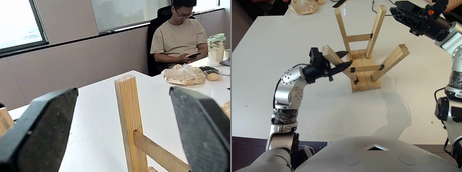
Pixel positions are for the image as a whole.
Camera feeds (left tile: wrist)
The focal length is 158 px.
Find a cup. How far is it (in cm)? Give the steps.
Pixel: (216, 47)
Edge pixels: (216, 34), (216, 62)
Apparent size = 62 - 34 = 28 px
True size ≈ 14.6 cm
Depth = focal length * true size / apparent size = 158 * 14.6 / 28 = 82.4 cm
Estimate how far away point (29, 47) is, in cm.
138.4
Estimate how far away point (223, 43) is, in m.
0.827
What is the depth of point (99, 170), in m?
0.377
